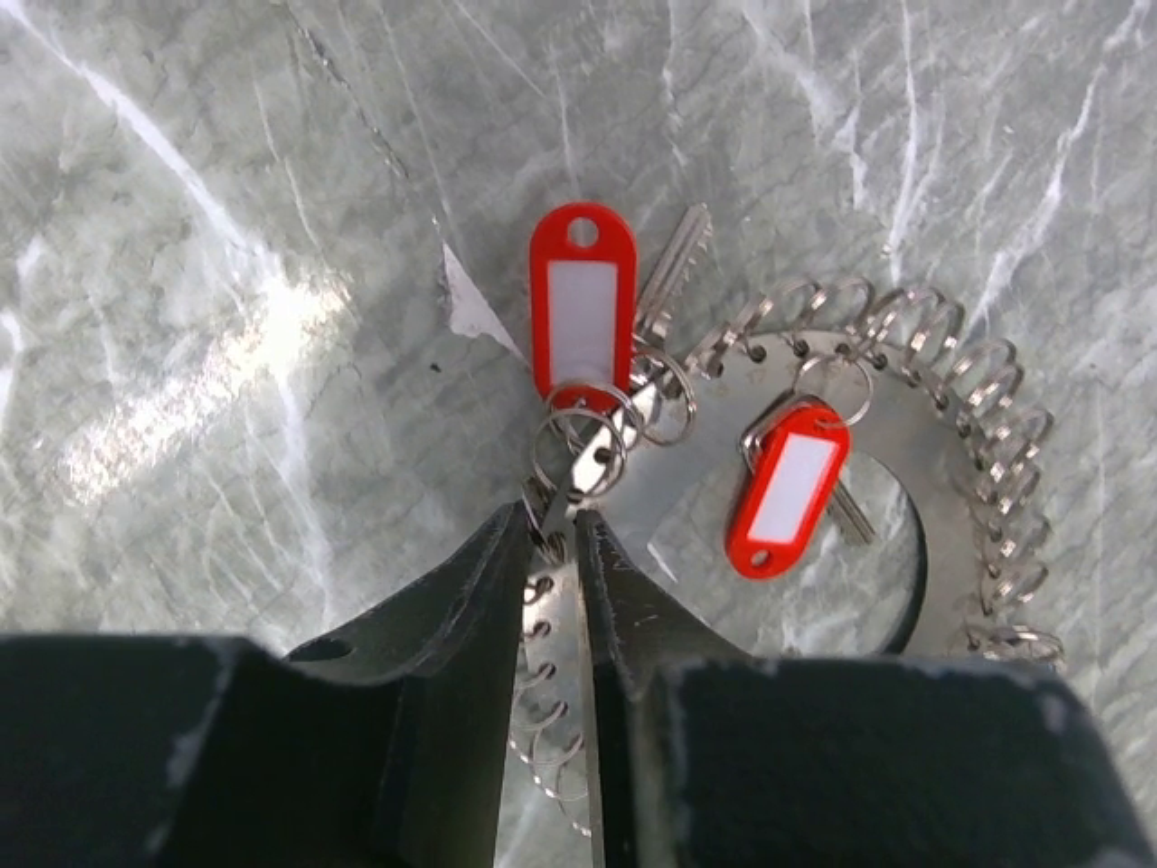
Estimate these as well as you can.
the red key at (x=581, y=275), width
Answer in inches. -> ~0.8 inches
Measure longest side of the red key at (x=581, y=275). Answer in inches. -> ~1.7 inches
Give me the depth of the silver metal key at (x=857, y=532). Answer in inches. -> ~7.6 inches
